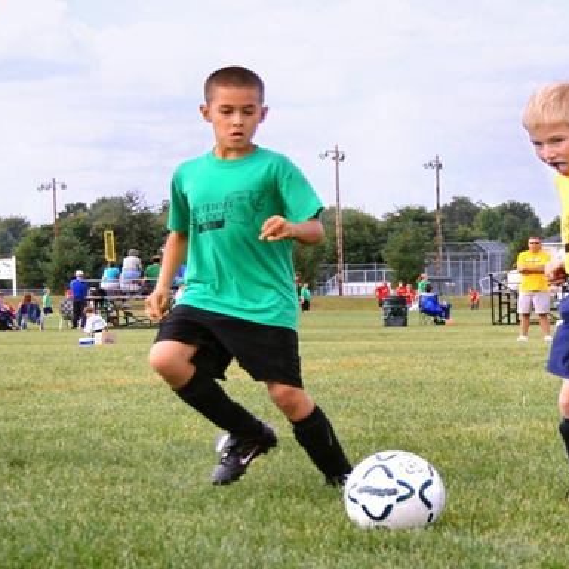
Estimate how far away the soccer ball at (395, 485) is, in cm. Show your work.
Edge pixels: (342, 494), (447, 494)
Real size ~ 37.8 cm
Size in pixels = 447 - 342 = 105 px
Focal length ~ 1310 px
Depth = focal length * real size / size in pixels = 1310 * 37.8 / 105 = 471.6 cm
